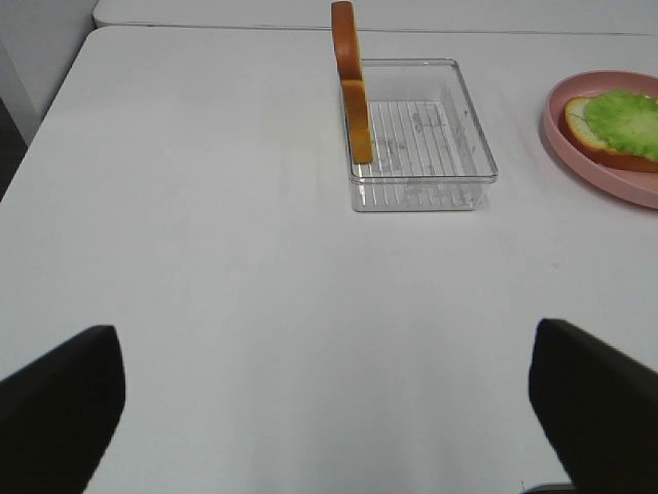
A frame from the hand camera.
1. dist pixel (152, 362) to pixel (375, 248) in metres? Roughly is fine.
0.21
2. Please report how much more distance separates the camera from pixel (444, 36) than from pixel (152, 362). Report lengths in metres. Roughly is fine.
0.32
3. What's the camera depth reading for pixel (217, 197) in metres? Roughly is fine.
0.49
